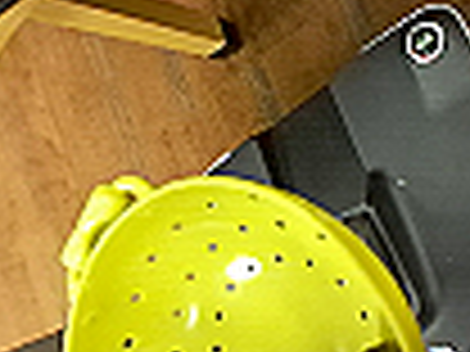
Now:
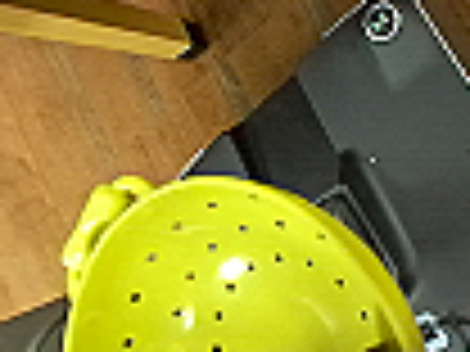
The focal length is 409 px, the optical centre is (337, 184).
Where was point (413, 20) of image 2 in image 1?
[458, 42]
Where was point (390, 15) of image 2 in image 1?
[435, 36]
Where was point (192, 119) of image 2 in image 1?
[219, 118]
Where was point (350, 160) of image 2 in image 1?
[378, 180]
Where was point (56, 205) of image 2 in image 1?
[78, 189]
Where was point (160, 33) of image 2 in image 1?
[194, 31]
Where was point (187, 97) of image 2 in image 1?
[217, 95]
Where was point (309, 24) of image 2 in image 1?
[346, 33]
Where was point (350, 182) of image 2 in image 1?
[377, 203]
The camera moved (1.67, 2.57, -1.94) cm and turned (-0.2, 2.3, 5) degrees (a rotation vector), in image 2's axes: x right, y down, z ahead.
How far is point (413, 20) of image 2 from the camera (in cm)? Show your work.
Same point in image 1: (458, 42)
Lens distortion: small
Corrected for the turn = (458, 42) rotated by (0.2, -2.3, -5) degrees = (428, 33)
Shift in x = 428 - 413 = 15 px
Pixels from centre = 428 - 337 = 91 px
Depth = (focal length · move right - pixels from centre · move ahead) / shift = (409 · 1.67 - 91 · (-1.94)) / 15 = (683.03 - (-176.54)) / 15 = 859.57 / 15 = 57.3 cm
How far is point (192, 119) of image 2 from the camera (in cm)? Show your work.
Same point in image 1: (219, 118)
Lens distortion: small
Corrected for the turn = (219, 118) rotated by (0.2, -2.3, -5) degrees = (195, 127)
Shift in y = 127 - 119 = 8 px, too small to triangulate
Depth by eye ≈ 118.4 cm
